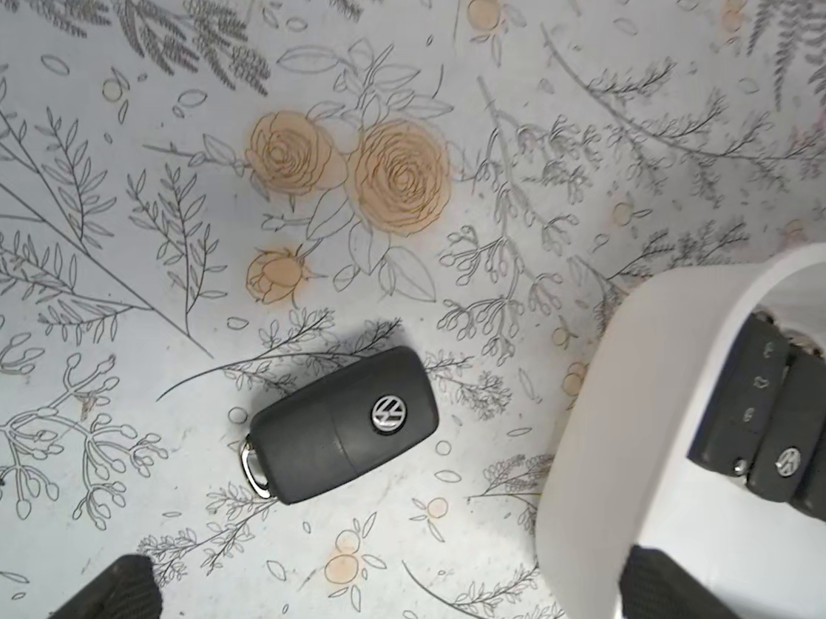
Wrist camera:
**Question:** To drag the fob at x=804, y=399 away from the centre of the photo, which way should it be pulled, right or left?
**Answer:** Right.

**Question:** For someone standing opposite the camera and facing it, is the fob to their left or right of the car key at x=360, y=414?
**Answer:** Left.

